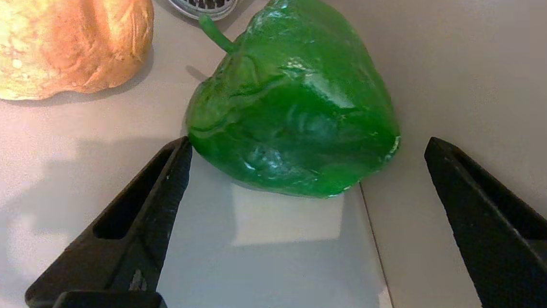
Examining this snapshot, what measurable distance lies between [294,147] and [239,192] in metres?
0.053

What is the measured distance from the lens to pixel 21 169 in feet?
0.420

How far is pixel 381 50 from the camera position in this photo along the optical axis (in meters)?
0.167

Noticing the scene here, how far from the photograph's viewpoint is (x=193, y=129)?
0.121 m

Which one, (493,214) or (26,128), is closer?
(493,214)

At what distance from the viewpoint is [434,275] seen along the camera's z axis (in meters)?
0.133

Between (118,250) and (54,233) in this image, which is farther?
(54,233)

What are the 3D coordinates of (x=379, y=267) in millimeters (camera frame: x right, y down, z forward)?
(57, 61, 165)

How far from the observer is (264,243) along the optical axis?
15.1 centimetres

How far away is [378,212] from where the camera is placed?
169 millimetres

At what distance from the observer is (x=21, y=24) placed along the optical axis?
0.102m

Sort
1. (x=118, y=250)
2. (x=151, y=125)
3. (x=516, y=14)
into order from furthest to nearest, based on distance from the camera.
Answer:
(x=151, y=125), (x=516, y=14), (x=118, y=250)

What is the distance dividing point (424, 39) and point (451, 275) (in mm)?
103

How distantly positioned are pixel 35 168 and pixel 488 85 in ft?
0.588

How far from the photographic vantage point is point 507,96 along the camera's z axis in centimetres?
10.4

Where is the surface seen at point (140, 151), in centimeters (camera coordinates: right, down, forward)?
(-6.2, -0.1, 14.8)

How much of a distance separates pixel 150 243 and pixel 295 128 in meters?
0.058
